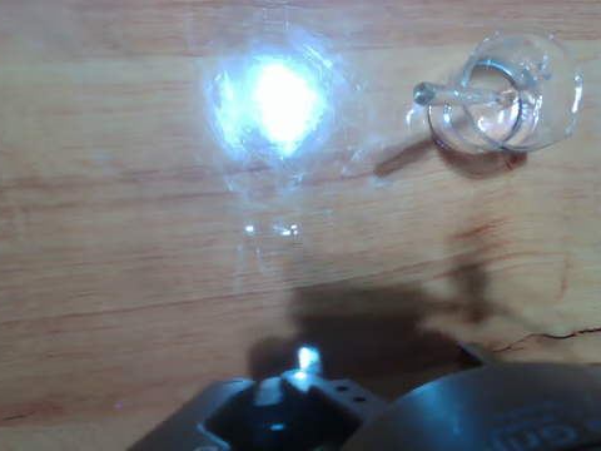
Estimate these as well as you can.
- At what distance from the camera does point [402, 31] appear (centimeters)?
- Looks like 41.7 cm.
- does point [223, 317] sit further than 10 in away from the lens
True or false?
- true
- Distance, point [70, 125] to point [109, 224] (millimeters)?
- I'd say 78 mm.
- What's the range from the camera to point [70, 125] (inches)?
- The depth is 16.4 in.
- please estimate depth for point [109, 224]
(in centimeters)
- Roughly 42.3 cm from the viewpoint.
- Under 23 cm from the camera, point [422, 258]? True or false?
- false
